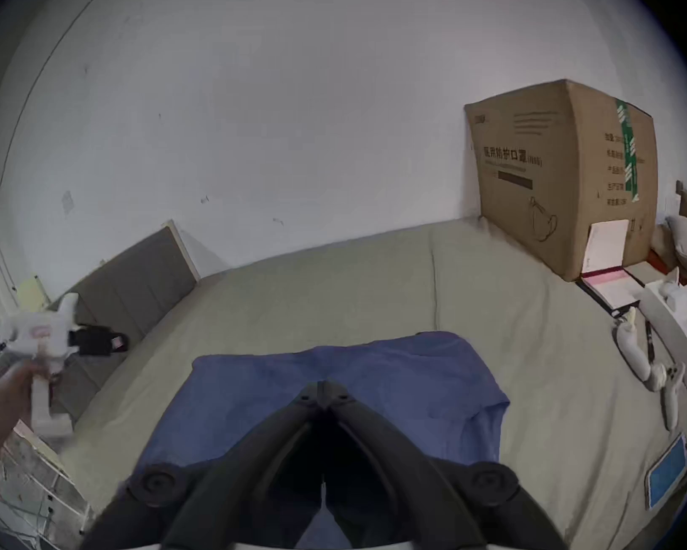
what is distance of pixel (x=186, y=208) to the camera -> 1031mm
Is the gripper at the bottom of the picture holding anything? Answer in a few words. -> Nothing that can be seen clearly.
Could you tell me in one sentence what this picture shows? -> A dark gripper reaches over a blue piece of clothing laid on a pale bed, with a cardboard box by the wall and someone's hand holding a white device at the left.
depth check: the shirt at (x=375, y=373) vs pixel (x=219, y=332), which is farther -> Pixel (x=219, y=332)
Depth to pixel (x=301, y=386), please. -> 408mm
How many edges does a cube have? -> A cube has 12 edges.
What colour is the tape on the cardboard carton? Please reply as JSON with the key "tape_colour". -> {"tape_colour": "green"}
Distance of pixel (x=230, y=242) from camera < 480mm? True or false? -> False
